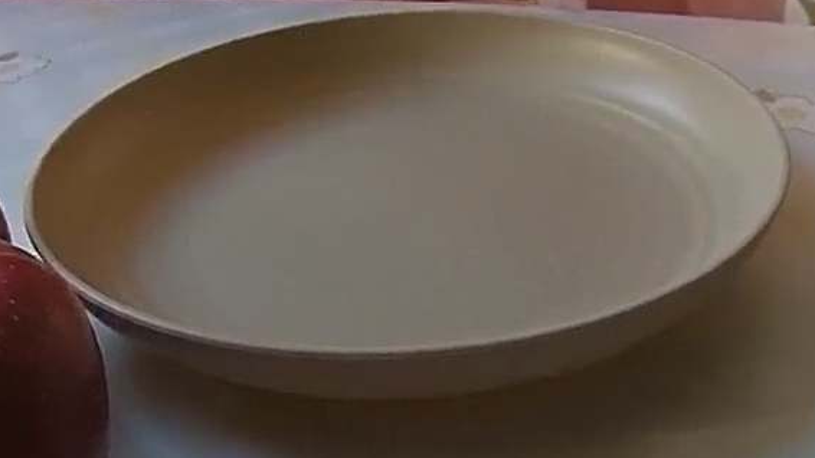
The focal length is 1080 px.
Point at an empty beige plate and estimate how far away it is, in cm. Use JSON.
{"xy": [710, 169], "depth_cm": 27.2}
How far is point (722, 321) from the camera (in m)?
0.24
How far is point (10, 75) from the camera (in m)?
0.42
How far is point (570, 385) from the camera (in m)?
0.22
